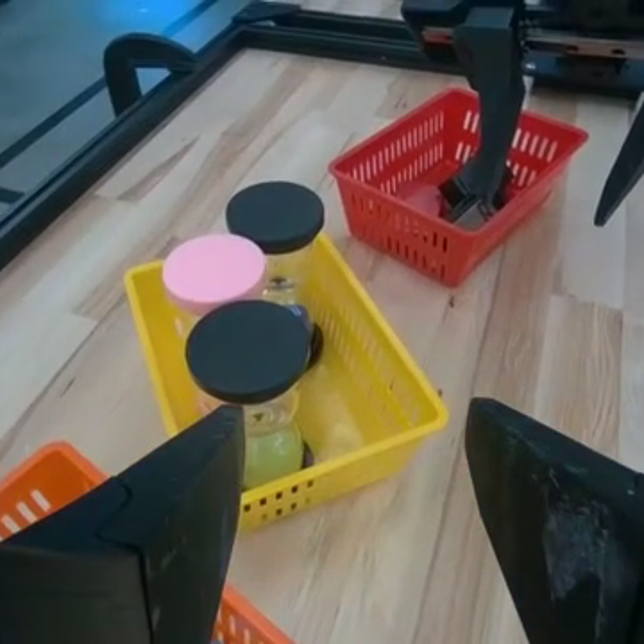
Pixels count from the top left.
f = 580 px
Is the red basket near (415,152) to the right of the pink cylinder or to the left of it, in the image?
right

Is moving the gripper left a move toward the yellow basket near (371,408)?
no

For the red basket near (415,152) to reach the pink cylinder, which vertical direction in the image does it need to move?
down

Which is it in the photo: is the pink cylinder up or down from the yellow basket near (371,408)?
up

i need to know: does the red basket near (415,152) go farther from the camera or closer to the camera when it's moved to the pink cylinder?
closer

